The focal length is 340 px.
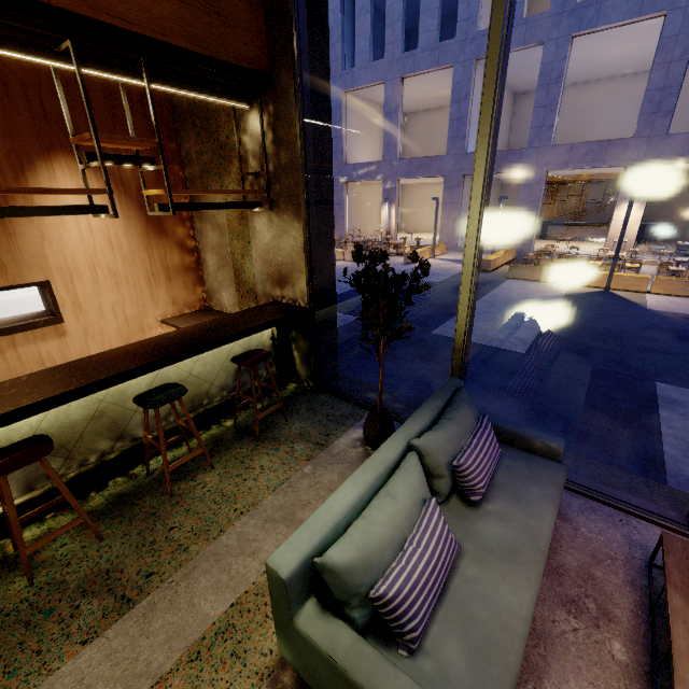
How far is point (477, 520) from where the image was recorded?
2334 mm

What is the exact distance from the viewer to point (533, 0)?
20.4m

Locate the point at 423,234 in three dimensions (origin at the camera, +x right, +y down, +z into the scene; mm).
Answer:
(6245, -8708, 27188)

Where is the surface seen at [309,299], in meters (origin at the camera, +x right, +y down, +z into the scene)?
(-0.45, -0.57, 4.40)

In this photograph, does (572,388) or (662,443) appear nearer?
(662,443)

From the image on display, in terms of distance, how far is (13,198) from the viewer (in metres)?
3.81

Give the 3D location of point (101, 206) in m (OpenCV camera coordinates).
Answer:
(-2.11, -1.20, 3.00)

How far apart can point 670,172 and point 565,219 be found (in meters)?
5.19

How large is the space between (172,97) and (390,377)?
17.3 ft

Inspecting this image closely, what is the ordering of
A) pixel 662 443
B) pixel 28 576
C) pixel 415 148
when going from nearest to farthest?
pixel 28 576, pixel 662 443, pixel 415 148

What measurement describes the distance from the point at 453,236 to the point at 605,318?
1233 centimetres

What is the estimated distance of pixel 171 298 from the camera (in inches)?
215

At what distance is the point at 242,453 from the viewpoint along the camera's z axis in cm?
368

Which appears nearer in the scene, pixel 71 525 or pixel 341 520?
pixel 341 520

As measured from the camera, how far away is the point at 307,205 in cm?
399

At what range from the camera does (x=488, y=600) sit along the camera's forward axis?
1.87 meters

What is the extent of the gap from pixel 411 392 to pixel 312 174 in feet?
11.4

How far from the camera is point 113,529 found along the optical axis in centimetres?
286

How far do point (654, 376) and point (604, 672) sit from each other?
5652 mm

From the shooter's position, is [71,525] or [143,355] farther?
[143,355]

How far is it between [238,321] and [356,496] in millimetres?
2628

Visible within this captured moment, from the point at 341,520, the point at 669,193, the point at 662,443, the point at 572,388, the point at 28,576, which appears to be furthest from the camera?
the point at 669,193

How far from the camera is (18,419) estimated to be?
2385mm
